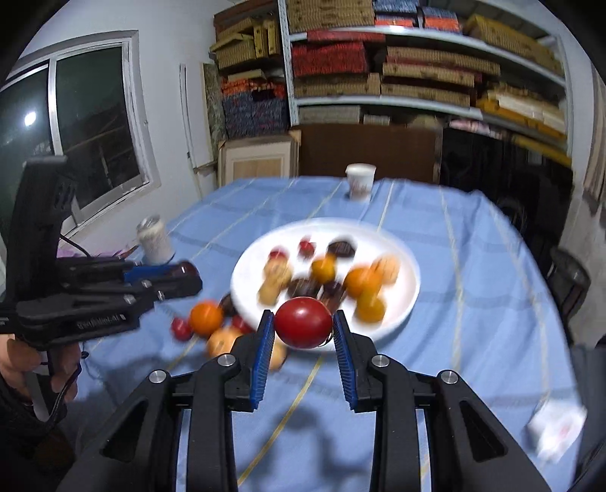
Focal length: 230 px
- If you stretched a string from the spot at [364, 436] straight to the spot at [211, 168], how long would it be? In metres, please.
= 1.836
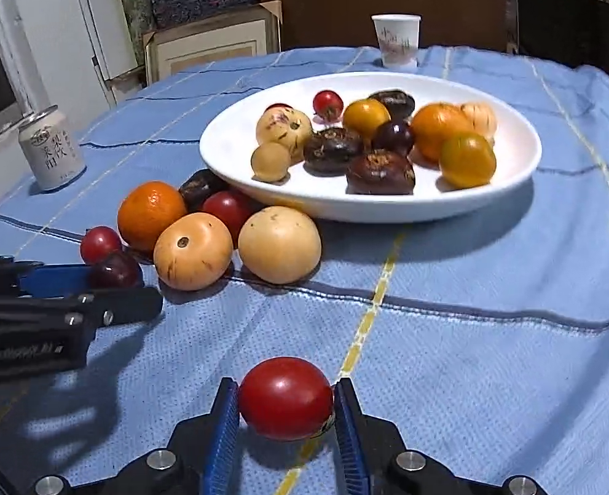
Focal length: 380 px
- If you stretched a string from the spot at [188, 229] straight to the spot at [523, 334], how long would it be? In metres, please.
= 0.173
